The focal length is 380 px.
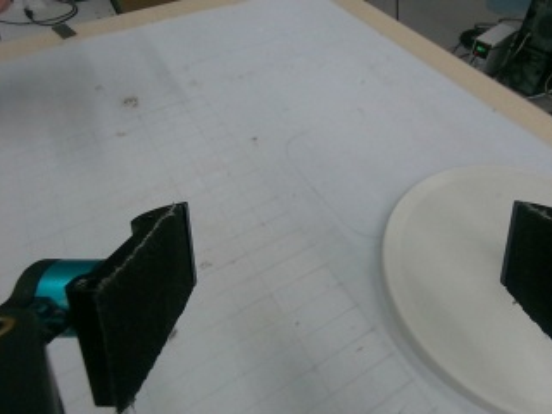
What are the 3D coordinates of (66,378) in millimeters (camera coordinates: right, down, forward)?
(-131, 108, 245)

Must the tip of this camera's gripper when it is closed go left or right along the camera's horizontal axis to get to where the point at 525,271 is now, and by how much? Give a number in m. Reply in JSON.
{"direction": "right", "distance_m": 0.041}

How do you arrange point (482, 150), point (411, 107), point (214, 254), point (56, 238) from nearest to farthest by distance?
1. point (214, 254)
2. point (56, 238)
3. point (482, 150)
4. point (411, 107)

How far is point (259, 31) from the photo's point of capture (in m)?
0.524

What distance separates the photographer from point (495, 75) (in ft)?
4.942

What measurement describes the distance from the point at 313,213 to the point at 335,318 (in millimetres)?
94

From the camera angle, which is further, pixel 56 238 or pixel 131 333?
pixel 56 238

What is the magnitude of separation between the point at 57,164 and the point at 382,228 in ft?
1.015

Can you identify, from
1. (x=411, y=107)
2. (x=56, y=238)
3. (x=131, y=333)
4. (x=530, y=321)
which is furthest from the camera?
(x=411, y=107)

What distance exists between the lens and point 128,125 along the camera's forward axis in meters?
0.408

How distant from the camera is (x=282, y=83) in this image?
0.440m

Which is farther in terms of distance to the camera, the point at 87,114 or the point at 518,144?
the point at 87,114

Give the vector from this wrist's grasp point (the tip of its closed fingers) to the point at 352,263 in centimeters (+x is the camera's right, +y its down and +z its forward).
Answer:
(4.0, 3.4, 16.8)

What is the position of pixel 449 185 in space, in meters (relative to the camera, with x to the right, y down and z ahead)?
(0.146, -0.018, 0.303)

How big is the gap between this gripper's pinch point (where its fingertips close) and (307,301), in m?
0.163

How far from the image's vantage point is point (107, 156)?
0.378m

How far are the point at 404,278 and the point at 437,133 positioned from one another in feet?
0.601

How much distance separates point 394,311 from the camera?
252 millimetres

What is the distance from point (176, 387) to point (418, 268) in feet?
0.578

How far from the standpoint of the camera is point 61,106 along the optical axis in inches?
17.19

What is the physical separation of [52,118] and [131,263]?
42.2 cm

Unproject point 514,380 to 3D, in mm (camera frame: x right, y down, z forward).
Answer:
(138, 100, 203)

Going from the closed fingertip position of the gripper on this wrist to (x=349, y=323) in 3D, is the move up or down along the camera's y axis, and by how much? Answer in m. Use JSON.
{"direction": "down", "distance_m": 0.070}

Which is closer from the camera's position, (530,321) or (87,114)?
(530,321)

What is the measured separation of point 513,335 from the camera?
0.719 feet

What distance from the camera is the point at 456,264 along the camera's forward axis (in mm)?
254

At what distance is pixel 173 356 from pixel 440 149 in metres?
0.291
